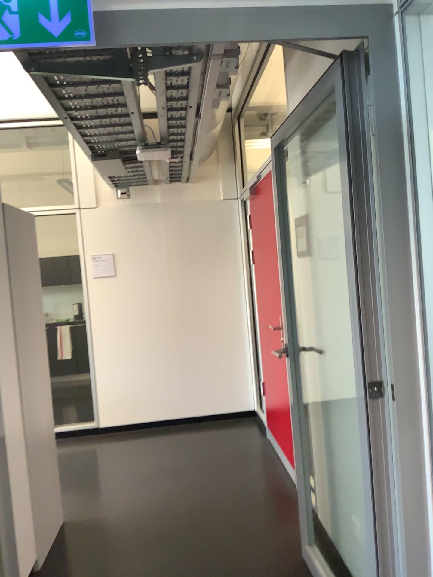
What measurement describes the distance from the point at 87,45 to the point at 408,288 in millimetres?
1105

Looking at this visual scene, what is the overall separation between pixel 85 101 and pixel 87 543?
7.67 feet

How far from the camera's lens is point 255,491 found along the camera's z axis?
3.13 m

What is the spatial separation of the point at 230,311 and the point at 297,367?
2334 millimetres

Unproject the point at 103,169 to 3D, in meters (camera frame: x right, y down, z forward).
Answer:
(-0.86, -0.89, 3.66)

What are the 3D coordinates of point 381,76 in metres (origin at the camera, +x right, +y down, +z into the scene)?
(0.47, -0.60, 1.38)

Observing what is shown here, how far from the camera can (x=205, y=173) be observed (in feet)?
15.3

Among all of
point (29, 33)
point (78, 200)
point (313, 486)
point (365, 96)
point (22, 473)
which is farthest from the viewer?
point (78, 200)

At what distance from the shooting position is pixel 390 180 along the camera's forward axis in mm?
1380

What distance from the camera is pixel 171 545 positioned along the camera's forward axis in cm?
260

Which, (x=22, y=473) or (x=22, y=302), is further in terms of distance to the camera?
(x=22, y=302)

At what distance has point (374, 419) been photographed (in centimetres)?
150

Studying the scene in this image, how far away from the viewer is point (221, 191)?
4.63 metres

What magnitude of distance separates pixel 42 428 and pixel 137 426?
1920mm

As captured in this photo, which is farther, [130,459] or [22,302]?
[130,459]

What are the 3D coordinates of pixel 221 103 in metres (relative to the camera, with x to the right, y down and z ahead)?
(0.02, -0.90, 2.38)

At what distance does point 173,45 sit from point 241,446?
3326 mm

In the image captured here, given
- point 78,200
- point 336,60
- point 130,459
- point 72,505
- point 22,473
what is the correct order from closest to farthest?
point 336,60
point 22,473
point 72,505
point 130,459
point 78,200

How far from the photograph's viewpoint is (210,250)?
183 inches

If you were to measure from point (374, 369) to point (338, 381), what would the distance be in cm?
60

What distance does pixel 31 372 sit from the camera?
2.60 metres

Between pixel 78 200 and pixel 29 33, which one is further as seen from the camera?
pixel 78 200

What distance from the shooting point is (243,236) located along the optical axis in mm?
4648
